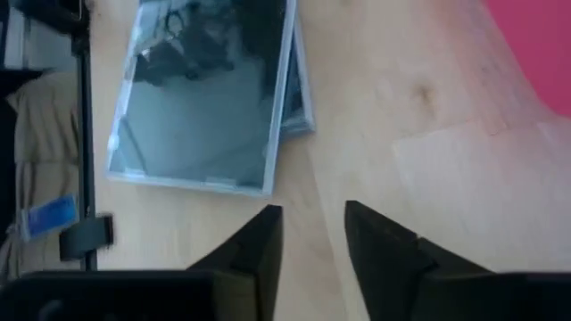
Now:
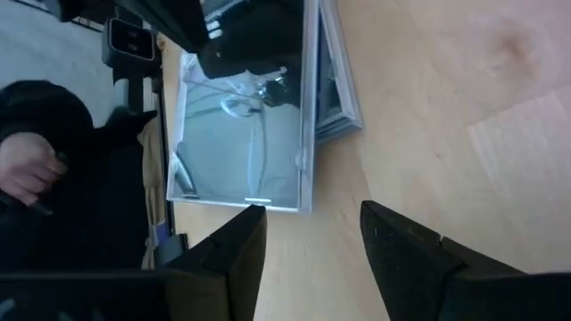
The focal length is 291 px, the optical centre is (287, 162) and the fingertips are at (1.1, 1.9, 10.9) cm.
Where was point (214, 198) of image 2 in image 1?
[167, 179]
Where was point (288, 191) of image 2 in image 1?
[254, 178]
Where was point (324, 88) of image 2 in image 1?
[289, 94]
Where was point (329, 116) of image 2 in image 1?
[291, 117]
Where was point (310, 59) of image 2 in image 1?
[282, 67]
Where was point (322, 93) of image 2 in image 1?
[288, 97]
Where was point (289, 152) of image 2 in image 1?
[251, 143]
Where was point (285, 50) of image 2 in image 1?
[260, 54]
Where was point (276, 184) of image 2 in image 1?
[238, 171]
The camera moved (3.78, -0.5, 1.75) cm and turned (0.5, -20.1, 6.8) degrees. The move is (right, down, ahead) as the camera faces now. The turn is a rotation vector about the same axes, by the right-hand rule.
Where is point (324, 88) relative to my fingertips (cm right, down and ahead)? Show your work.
Match in image 1: (289, 94)
Lens distortion: small
Corrected for the turn = (289, 94) rotated by (-0.5, 20.1, -6.8) degrees = (387, 86)
Shift in x = 387 − 324 = 63 px
Pixels from centre = 387 − 287 = 100 px
Depth = (focal length × move right − pixels from centre × move ahead) ÷ shift = (291 × 3.78 − 100 × 1.75) ÷ 63 = (1099.98 − 175) ÷ 63 = 924.98 ÷ 63 = 14.7 cm
Right of the camera = (x − centre x) × depth ÷ focal length = (324 − 287) × 14.7 ÷ 291 = 1.9 cm
Down from the camera = (y − centre y) × depth ÷ focal length = (88 − 162) × 14.7 ÷ 291 = -3.7 cm
From the fingertips = (right, down, depth) − fingertips = (1.9, -3.7, 14.7) − (1.1, 1.9, 10.9) = (0.8, -5.6, 3.8) cm
If I closed now, would that point be between the fingertips? no
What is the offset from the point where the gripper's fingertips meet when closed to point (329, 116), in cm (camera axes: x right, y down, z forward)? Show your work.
Match in image 1: (291, 117)
Lens distortion: small
Corrected for the turn = (291, 117) rotated by (-0.5, 20.1, -6.8) degrees = (392, 110)
Shift in x = 392 − 329 = 63 px
Pixels from centre = 392 − 287 = 105 px
Depth = (focal length × move right − pixels from centre × move ahead) ÷ shift = (291 × 3.78 − 105 × 1.75) ÷ 63 = (1099.98 − 183.75) ÷ 63 = 916.23 ÷ 63 = 14.5 cm
Right of the camera = (x − centre x) × depth ÷ focal length = (329 − 287) × 14.5 ÷ 291 = 2.1 cm
Down from the camera = (y − centre y) × depth ÷ focal length = (116 − 162) × 14.5 ÷ 291 = -2.3 cm
From the fingertips = (right, down, depth) − fingertips = (2.1, -2.3, 14.5) − (1.1, 1.9, 10.9) = (1.0, -4.2, 3.6) cm
If I closed now, would that point be between the fingertips? no
